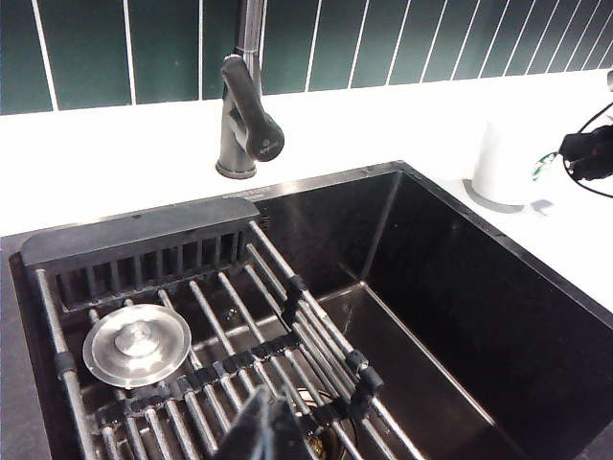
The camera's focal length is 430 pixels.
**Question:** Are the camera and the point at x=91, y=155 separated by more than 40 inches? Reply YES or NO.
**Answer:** NO.

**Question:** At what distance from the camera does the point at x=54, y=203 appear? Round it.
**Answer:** 17 inches.

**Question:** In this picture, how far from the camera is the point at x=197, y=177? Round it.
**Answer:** 19 inches.

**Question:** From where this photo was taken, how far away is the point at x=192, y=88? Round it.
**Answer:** 20 inches.

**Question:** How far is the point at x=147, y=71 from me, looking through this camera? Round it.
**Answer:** 19 inches.

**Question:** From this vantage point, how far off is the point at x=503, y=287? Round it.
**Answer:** 20 inches.

